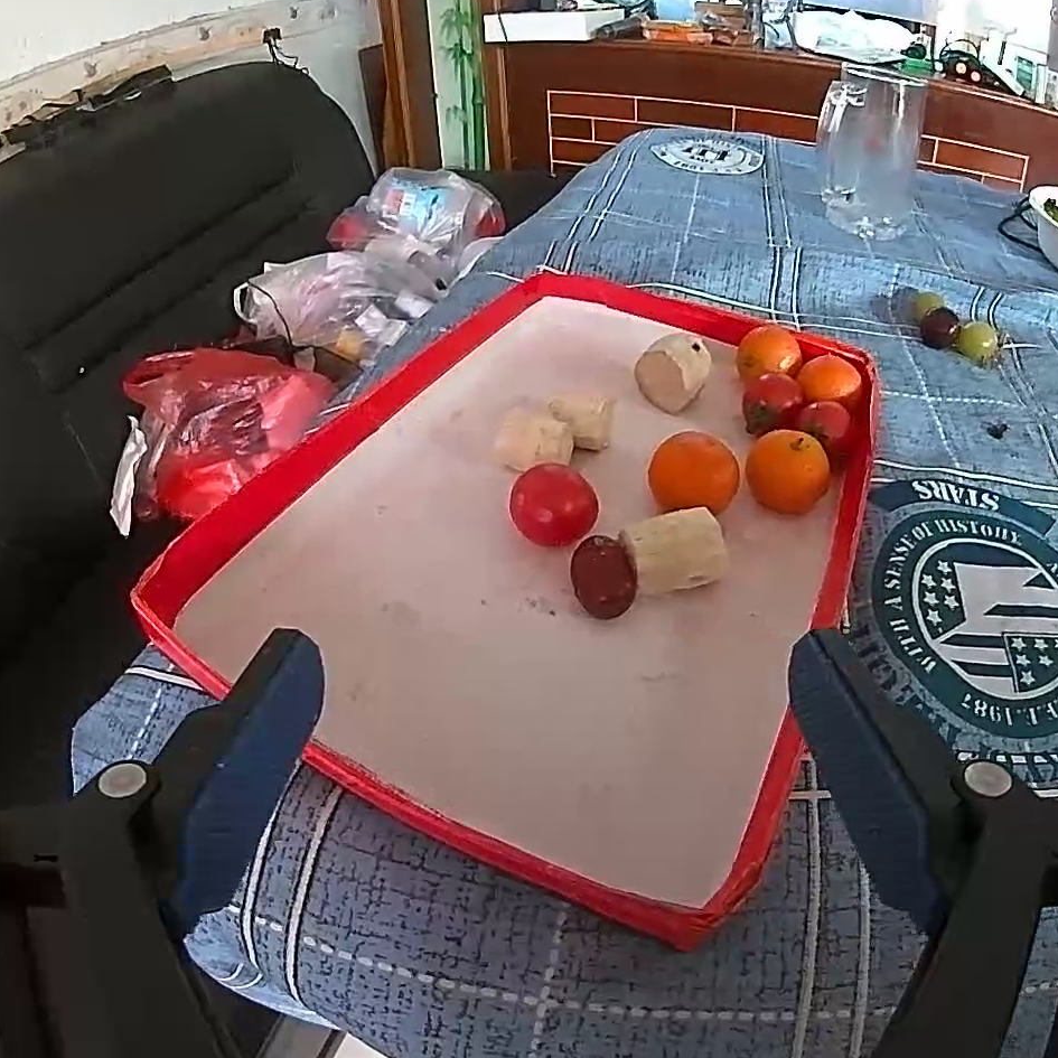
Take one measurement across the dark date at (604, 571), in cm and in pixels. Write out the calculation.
Actual size: about 2.9 cm
Opposite edges: (604, 535), (604, 620)
Apparent size = 620 - 535 = 85 px
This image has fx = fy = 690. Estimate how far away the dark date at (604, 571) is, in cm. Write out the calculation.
Distance from the camera = focal length * actual size / apparent size = 690 * 2.9 / 85 = 23.5 cm
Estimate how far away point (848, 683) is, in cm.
9.2
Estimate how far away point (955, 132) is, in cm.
104.4
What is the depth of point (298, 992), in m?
0.137
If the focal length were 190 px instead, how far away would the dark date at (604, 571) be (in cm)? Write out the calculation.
Distance from the camera = focal length * actual size / apparent size = 190 * 2.9 / 85 = 6.5 cm
